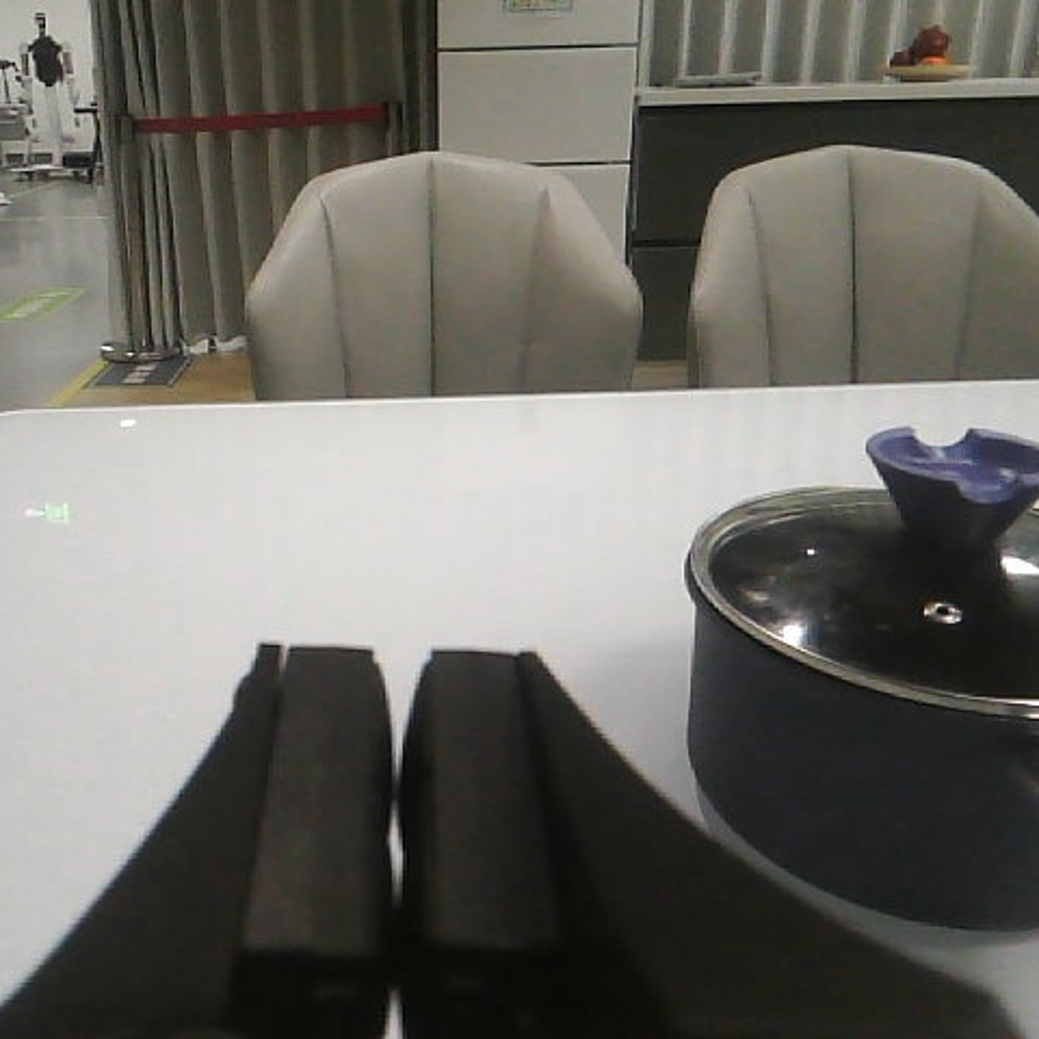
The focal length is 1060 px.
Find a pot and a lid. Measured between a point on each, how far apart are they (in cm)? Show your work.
Pot: at (897, 702), depth: about 31.9 cm
Lid: at (979, 626), depth: about 33.7 cm
Offset across the image: about 3.9 cm
Depth offset = 33.7 - 31.9 = 1.8 cm
Total distance = sqrt(offset across the image^2 + depth offset^2) = sqrt(3.9^2 + 1.8^2) = 4.3 cm
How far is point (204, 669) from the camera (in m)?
0.505
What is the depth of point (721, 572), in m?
0.392
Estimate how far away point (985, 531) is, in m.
0.352
